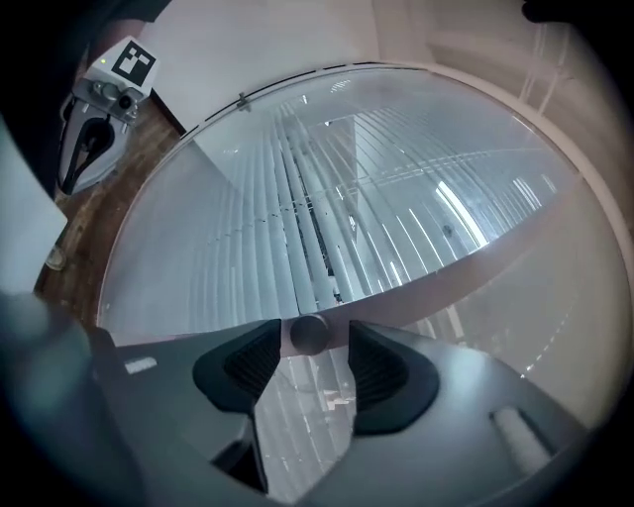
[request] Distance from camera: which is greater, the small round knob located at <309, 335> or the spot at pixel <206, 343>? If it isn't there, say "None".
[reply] small round knob located at <309, 335>
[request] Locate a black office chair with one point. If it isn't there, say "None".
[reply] None
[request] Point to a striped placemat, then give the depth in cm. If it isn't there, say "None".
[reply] None
